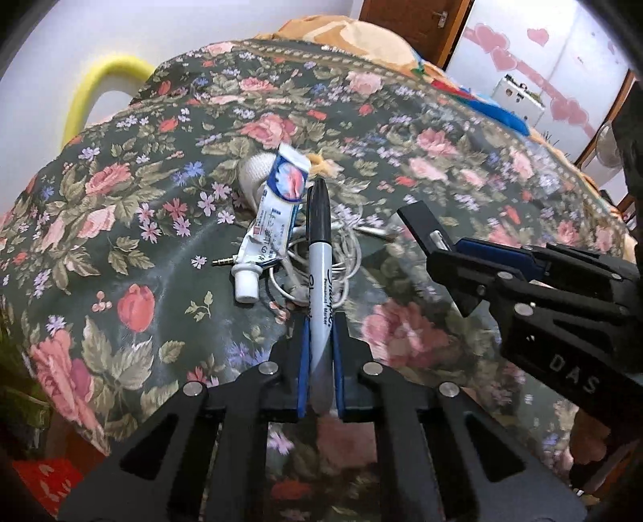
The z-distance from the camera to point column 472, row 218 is twenty-one centimetres.
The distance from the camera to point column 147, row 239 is thirteen centimetres.
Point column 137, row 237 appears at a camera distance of twelve centimetres.
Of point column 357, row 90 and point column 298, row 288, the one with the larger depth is point column 357, row 90.
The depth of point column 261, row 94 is twenty-nine centimetres.
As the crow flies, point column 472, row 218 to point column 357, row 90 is twenty-four centimetres.
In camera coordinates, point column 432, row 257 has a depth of twelve centimetres.
